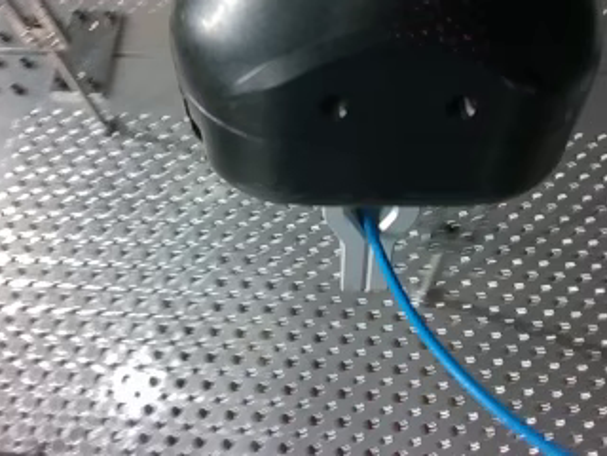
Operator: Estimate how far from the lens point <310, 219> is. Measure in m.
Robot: 0.477 m
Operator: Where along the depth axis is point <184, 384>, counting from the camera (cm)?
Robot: 42.8 cm
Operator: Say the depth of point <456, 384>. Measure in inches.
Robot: 16.3 in
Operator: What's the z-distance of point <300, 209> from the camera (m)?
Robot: 0.482 m
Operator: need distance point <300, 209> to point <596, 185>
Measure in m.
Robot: 0.245 m
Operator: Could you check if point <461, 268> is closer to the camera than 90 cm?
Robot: yes
